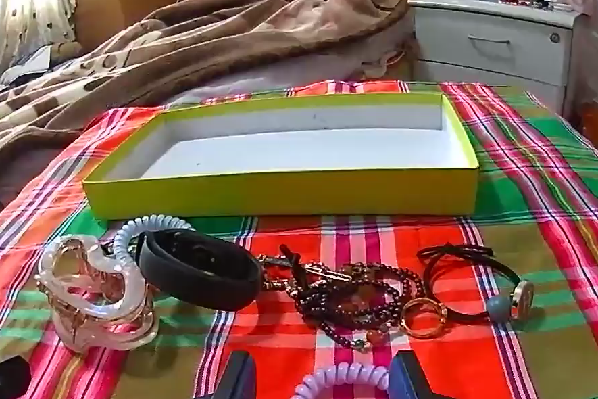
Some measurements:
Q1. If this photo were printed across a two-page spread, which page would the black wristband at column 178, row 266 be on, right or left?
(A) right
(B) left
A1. B

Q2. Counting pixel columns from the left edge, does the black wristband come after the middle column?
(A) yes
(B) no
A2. B

